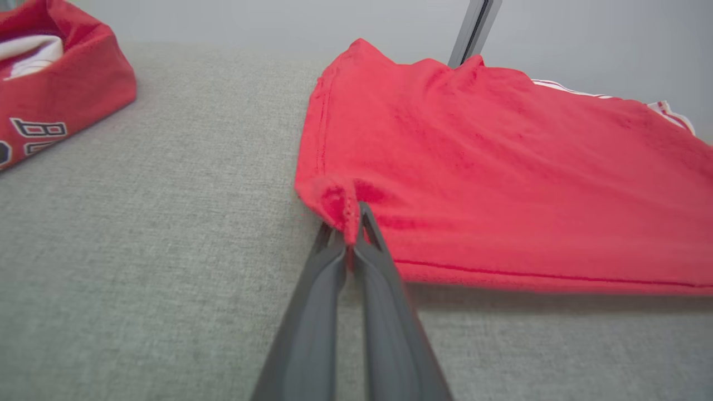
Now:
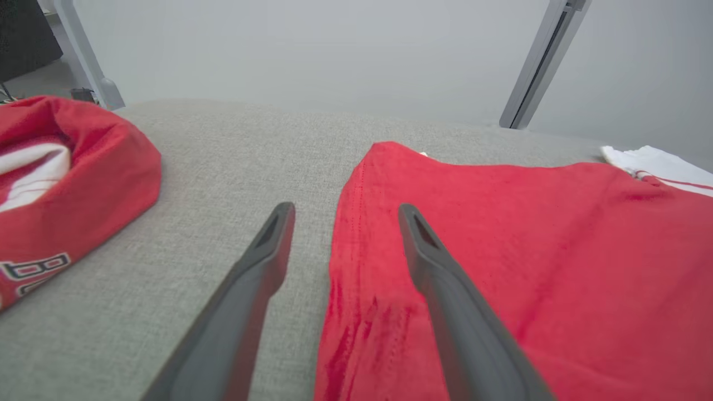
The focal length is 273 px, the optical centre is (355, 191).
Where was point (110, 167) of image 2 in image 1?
[98, 57]
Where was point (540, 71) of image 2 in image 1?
[477, 31]
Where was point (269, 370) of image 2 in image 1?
[241, 184]
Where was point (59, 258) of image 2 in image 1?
[58, 126]
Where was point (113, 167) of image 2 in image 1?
[100, 58]
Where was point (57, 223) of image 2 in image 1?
[58, 93]
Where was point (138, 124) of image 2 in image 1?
hidden
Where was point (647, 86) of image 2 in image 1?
[566, 45]
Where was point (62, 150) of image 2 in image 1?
[56, 40]
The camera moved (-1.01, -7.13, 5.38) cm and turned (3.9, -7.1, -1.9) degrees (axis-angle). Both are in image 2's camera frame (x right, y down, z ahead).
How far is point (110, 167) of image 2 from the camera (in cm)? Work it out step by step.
In image 1: (98, 57)
Lens distortion: too large to triangulate
Depth ≈ 15.0 cm
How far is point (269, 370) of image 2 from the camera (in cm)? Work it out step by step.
In image 1: (241, 184)
Lens distortion: small
Without the rotation = (241, 184) rotated by (-3.9, 7.1, 1.9) degrees = (279, 199)
Parallax in y = 199 - 370 = -171 px
Pixels from centre = 199 - 191 = 8 px
Depth = (focal length · move down - pixels from centre · move ahead) / parallax = (273 · (-7.13) - 8 · 5.38) / (-171) = (-1946.49 - 43.04) / (-171) = -1989.53 / (-171) = 11.6 cm
